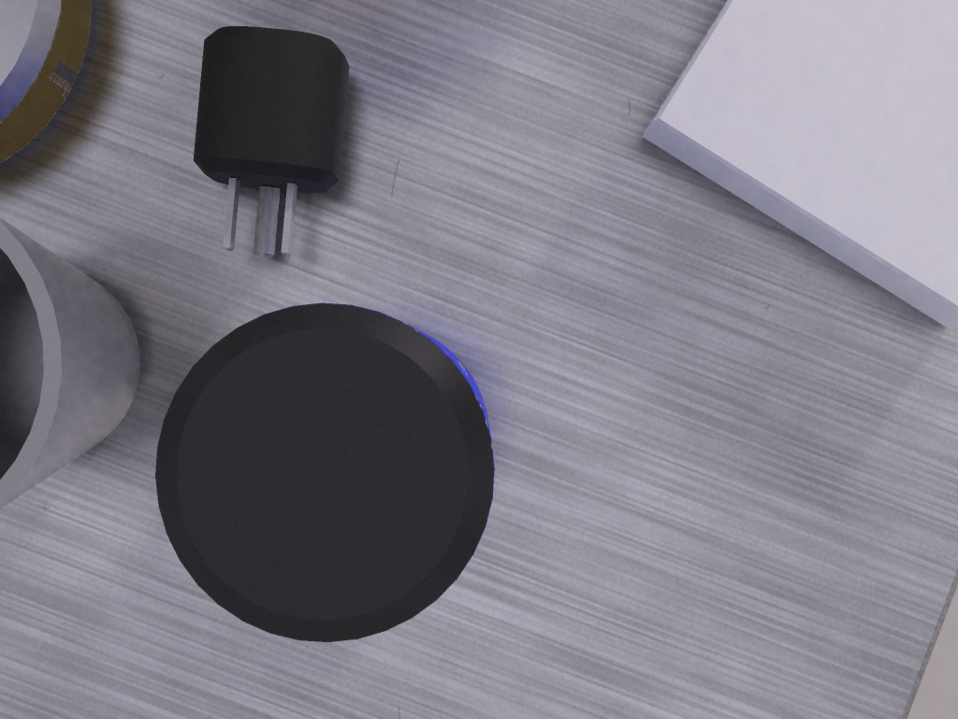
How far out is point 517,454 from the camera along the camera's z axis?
39.2 cm

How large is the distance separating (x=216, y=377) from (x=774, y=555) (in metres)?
0.178

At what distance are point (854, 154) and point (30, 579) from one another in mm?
212

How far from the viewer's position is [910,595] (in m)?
0.392

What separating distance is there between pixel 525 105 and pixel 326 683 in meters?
0.143

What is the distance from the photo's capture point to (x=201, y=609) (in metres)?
0.392

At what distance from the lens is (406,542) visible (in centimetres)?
25.8

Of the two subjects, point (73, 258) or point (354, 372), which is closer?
point (354, 372)

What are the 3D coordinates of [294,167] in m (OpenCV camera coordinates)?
(-0.039, -0.041, 0.356)

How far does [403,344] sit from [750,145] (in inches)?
5.28

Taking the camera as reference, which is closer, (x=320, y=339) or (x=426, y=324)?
(x=320, y=339)

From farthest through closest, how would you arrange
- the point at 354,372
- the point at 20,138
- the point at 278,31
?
1. the point at 20,138
2. the point at 278,31
3. the point at 354,372

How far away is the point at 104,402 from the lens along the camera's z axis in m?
0.340

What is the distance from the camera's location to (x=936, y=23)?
364 millimetres

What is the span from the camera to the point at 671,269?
0.392 m

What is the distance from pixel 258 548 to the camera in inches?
10.17

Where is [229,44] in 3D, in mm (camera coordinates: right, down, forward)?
(-53, -67, 355)
